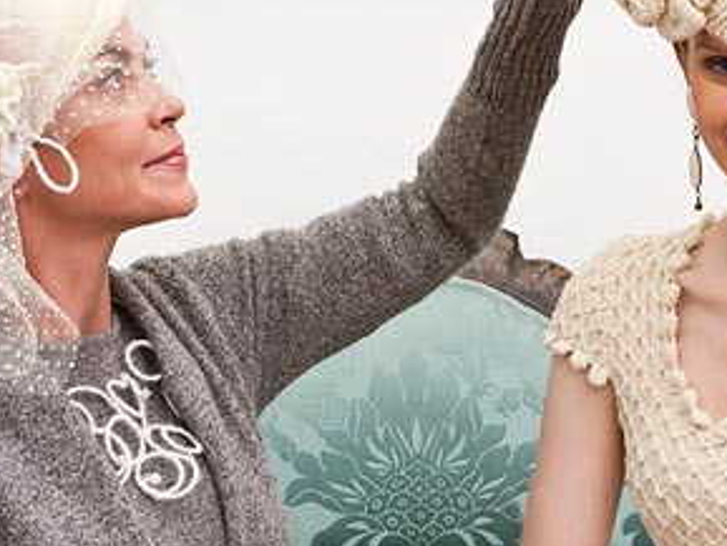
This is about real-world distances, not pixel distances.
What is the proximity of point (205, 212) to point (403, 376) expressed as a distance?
441 mm

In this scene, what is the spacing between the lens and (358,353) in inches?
94.3

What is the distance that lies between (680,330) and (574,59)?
113cm

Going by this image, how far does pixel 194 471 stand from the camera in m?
1.59

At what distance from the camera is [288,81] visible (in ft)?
8.57

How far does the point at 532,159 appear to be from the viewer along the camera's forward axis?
2.64 meters

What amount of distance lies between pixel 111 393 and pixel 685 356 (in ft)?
1.65

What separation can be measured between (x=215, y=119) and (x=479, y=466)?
0.65 meters

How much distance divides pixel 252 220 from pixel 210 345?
95cm

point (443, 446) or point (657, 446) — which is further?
point (443, 446)

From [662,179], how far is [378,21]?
0.49 meters

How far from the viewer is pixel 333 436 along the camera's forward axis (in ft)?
7.82

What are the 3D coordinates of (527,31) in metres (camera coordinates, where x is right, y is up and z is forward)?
(0.15, 0.23, 1.66)

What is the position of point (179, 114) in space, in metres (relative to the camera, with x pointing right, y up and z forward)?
(-0.16, 0.14, 1.60)

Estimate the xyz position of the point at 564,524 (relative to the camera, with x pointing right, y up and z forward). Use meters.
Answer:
(0.18, -0.22, 1.58)

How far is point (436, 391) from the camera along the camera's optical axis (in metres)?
2.39

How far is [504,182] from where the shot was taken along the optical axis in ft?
5.76

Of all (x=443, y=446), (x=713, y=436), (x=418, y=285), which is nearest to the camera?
(x=713, y=436)

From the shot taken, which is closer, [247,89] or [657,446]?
[657,446]

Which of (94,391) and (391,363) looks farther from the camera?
(391,363)

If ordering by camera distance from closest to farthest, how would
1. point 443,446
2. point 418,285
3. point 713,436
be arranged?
point 713,436 → point 418,285 → point 443,446

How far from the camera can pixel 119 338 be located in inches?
64.5

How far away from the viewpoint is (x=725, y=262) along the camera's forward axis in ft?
5.08
